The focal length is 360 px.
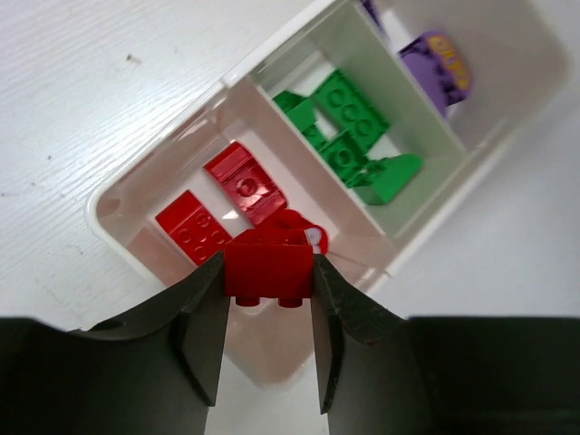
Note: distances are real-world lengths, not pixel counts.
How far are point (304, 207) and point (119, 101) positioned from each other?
15.5 centimetres

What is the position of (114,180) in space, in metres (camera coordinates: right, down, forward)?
(-0.079, -0.019, 0.166)

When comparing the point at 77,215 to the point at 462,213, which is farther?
the point at 462,213

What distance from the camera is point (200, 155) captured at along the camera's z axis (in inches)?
10.26

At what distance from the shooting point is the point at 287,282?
12.8 centimetres

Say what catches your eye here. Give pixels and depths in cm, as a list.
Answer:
- red brick [269,265]: 12.9 cm

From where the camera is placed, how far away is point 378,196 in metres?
0.269

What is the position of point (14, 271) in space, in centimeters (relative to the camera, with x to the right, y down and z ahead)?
(-17.8, 3.4, 23.4)

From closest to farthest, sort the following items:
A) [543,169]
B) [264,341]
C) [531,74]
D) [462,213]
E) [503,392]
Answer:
[503,392] → [264,341] → [531,74] → [462,213] → [543,169]

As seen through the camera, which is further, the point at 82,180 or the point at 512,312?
the point at 512,312

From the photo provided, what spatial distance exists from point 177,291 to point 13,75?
0.228 meters

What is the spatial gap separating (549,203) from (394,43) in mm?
231

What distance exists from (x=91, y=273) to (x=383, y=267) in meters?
0.197

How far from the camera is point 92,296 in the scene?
24.7 cm

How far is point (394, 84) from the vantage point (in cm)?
25.0

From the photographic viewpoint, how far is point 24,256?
23.5 centimetres

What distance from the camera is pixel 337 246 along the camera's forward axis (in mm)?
279

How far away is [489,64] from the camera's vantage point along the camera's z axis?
0.909 ft
